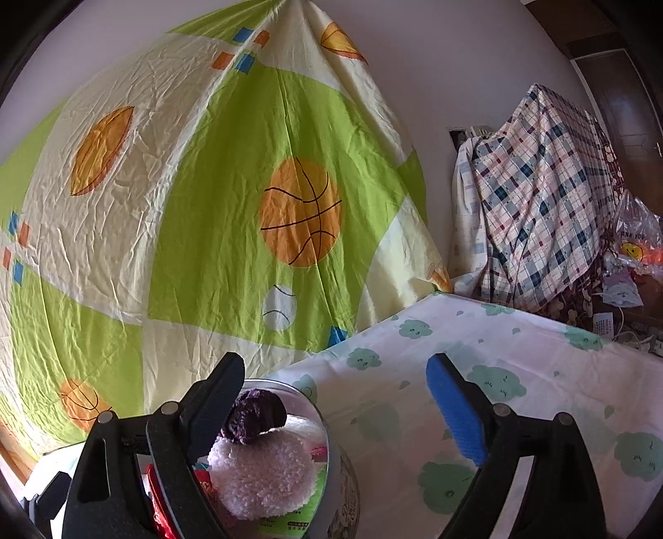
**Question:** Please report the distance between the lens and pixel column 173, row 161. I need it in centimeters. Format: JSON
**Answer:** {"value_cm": 28.1}

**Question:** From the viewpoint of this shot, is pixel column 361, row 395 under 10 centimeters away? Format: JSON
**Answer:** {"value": false}

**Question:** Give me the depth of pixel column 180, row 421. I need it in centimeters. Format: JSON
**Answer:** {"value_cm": 6.1}

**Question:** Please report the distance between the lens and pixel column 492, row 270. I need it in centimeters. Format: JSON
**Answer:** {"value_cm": 44.2}

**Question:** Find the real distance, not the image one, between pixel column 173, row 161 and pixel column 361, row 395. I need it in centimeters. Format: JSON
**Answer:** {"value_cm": 40.4}

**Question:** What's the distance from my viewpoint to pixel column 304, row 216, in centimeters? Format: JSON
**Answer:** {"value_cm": 37.1}

